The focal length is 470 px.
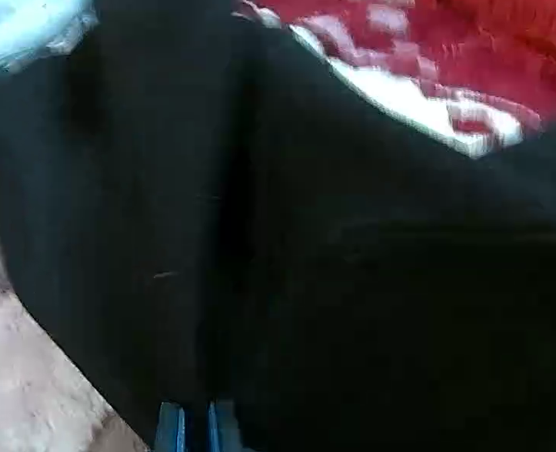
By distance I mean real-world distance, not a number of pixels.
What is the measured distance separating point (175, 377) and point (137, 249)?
1.50 inches

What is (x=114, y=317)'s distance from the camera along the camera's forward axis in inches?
5.15

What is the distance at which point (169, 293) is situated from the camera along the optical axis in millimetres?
119

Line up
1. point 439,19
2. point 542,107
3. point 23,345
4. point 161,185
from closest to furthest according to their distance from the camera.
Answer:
point 161,185 < point 23,345 < point 542,107 < point 439,19

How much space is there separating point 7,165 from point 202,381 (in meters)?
0.12

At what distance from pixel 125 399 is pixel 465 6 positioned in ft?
1.33

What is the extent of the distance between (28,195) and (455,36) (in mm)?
265

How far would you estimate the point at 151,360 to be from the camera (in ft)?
0.39

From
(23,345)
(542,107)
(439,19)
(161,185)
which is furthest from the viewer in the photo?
(439,19)

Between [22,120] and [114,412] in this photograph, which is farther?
[22,120]

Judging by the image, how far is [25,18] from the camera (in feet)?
1.16

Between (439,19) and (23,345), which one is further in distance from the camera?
(439,19)

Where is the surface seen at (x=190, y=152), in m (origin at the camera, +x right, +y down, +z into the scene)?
(-0.023, -0.020, 0.126)

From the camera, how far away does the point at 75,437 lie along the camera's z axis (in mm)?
133

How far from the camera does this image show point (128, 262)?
5.17 inches

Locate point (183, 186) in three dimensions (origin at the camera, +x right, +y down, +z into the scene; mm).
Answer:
(-25, -11, 124)

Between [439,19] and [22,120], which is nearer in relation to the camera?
[22,120]

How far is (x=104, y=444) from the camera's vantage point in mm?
129

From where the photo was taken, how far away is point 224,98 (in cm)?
12.7

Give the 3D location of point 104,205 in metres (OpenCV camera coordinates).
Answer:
(-0.054, -0.007, 0.144)

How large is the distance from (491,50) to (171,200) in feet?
0.81

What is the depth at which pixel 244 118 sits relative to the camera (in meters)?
0.13

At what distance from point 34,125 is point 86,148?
0.04 meters
